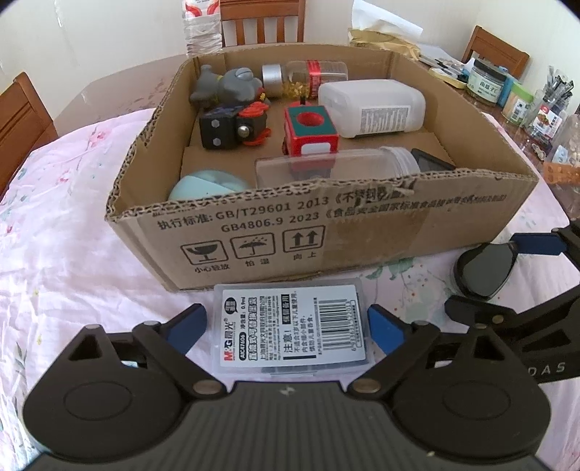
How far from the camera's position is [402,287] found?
0.164 m

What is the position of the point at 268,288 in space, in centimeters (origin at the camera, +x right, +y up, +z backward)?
(-1.0, -2.6, -15.2)

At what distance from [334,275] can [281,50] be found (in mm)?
256

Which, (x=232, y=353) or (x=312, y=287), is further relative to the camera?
(x=312, y=287)

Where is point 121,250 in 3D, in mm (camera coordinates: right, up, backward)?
(-124, -5, -175)

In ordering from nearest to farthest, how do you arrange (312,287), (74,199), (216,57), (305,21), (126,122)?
(312,287), (74,199), (216,57), (126,122), (305,21)

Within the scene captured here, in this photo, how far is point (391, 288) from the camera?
0.537 feet

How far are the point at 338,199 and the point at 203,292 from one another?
0.332 feet

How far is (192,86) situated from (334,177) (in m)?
0.206

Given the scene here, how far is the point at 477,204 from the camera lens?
125 mm

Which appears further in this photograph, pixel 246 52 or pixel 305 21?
pixel 305 21

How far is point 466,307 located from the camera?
5.20 inches

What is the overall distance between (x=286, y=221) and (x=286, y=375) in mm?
80

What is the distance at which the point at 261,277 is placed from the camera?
0.154 metres

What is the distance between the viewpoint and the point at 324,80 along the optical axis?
0.806ft

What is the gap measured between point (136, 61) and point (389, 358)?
1399 millimetres

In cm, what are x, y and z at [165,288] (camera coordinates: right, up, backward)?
(-7.4, -2.8, -15.2)

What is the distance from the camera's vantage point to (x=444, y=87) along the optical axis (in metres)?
0.194

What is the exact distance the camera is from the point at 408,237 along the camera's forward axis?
0.465 ft

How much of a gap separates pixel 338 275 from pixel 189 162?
0.145 meters

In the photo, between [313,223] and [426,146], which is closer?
[313,223]

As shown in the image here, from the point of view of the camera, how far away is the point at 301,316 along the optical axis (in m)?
0.144

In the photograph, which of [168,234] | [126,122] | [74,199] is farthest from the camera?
[126,122]
